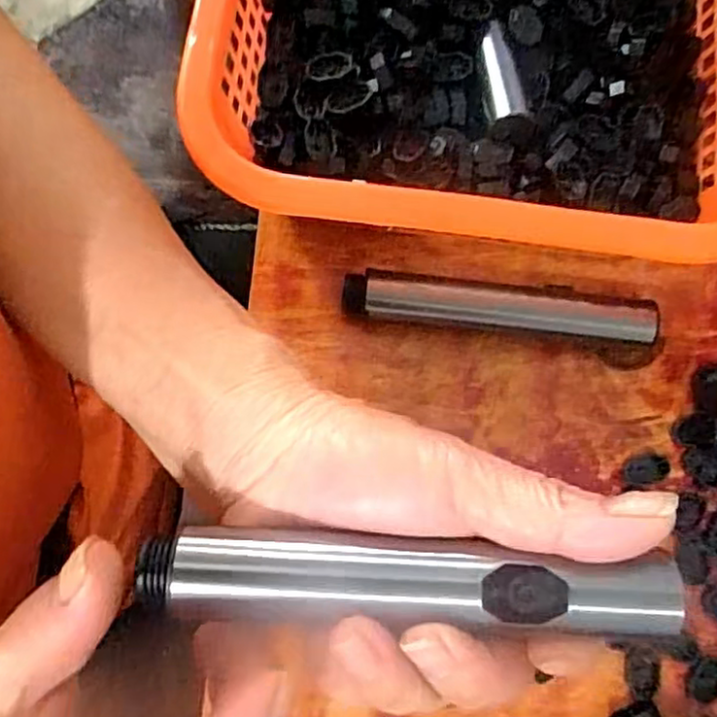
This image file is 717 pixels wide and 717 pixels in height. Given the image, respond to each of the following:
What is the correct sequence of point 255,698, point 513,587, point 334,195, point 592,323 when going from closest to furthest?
1. point 255,698
2. point 513,587
3. point 334,195
4. point 592,323

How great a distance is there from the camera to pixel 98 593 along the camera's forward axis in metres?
0.179

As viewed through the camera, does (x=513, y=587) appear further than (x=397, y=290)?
No

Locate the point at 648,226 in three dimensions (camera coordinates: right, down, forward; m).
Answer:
(0.112, -0.051, 0.263)

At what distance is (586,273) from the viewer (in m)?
0.354

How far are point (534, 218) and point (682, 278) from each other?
132 mm

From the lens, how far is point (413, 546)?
0.194m

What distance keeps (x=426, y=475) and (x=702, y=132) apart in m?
0.233

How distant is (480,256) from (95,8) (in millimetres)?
592

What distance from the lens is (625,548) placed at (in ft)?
0.593

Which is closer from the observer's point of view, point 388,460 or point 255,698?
point 255,698

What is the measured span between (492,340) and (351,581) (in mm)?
184

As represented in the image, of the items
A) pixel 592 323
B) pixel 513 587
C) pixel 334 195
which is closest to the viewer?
pixel 513 587

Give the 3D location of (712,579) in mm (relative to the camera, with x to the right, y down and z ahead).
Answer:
(165, 103, 318)

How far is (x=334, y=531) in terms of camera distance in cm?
19.7

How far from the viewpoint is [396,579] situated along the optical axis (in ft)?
0.628

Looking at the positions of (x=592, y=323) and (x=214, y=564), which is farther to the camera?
(x=592, y=323)

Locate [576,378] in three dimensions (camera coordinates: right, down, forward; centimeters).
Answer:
(11.0, 1.0, 34.5)

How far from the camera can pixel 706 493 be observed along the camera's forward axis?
1.077 feet

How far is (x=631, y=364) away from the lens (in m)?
0.344

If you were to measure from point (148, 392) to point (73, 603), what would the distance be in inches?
2.74

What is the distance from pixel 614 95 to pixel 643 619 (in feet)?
0.808

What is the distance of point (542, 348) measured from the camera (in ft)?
1.139
